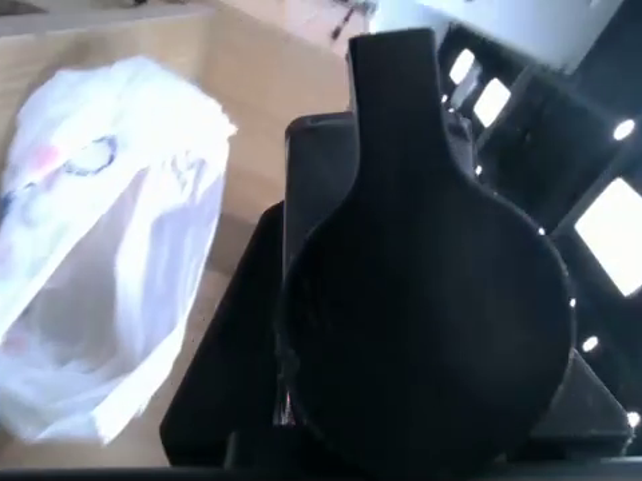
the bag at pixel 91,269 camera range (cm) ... 46.6
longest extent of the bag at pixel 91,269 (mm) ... 323
